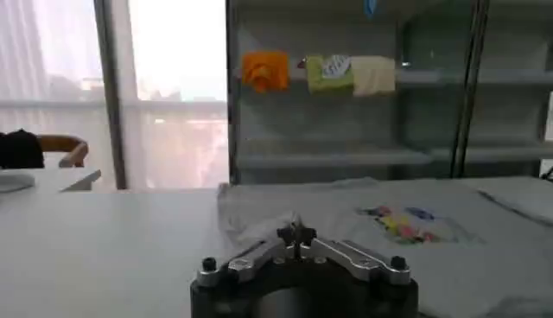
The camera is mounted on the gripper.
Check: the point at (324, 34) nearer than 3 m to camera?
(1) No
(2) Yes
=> (2) Yes
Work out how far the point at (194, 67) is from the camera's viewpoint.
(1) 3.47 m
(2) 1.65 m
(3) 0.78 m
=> (2) 1.65 m
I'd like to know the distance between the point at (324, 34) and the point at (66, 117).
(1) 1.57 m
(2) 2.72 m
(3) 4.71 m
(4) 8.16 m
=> (1) 1.57 m
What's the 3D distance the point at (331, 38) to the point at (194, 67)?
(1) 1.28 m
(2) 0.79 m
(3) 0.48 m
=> (2) 0.79 m
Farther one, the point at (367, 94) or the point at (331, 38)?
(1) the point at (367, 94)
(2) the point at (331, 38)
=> (2) the point at (331, 38)
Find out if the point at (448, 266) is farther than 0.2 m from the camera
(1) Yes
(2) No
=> (1) Yes
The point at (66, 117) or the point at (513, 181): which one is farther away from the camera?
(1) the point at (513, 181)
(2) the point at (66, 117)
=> (2) the point at (66, 117)
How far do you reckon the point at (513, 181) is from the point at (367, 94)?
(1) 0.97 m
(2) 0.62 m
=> (2) 0.62 m
